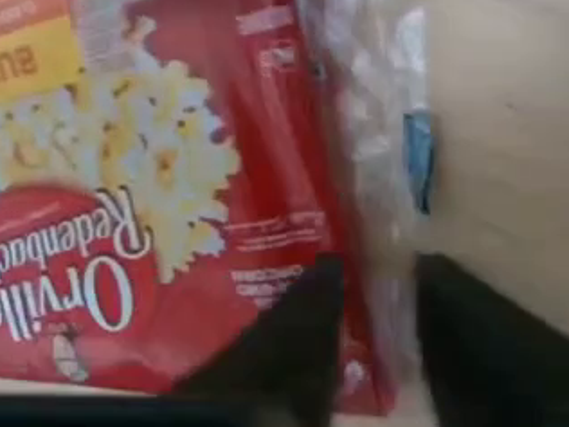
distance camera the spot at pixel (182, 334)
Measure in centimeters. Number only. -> 11
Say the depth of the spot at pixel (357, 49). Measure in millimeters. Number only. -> 88
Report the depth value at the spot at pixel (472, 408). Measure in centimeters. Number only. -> 8
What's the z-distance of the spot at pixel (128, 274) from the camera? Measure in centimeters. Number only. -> 11
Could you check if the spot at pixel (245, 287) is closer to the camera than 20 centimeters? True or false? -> True
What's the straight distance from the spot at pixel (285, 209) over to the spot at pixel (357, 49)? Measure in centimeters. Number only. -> 3
